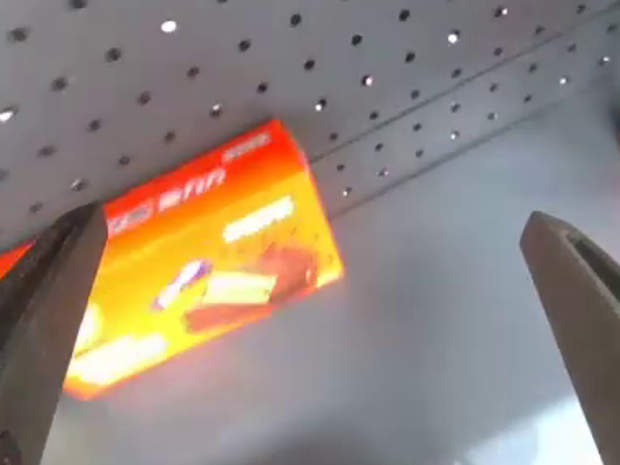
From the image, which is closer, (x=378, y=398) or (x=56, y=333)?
(x=56, y=333)

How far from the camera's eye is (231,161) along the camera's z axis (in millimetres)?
260

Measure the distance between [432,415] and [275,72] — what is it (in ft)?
0.613

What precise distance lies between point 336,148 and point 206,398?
0.534 feet

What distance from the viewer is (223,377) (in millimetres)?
309

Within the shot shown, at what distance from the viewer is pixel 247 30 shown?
0.238 meters

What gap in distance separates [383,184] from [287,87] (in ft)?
0.354

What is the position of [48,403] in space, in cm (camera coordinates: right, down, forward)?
(-4.7, 3.1, 9.1)

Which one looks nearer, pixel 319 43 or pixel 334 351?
pixel 319 43

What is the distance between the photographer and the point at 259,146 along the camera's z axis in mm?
263

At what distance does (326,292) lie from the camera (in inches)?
12.77

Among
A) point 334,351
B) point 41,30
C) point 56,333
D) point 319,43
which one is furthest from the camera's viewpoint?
point 334,351

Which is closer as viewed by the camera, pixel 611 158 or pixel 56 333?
pixel 56 333

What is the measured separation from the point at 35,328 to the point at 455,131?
30.2 centimetres

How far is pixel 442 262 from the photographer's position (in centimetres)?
31.8

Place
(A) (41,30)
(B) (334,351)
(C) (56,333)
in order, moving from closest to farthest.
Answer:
(C) (56,333)
(A) (41,30)
(B) (334,351)

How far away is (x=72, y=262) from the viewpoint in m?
0.101

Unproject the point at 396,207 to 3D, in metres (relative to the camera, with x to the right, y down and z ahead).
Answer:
(0.054, -0.016, 0.345)

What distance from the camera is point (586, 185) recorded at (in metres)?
0.325

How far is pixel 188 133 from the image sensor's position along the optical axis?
265 mm

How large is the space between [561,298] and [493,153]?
0.258 m

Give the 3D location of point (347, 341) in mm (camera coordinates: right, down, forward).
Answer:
(21, 62, 304)
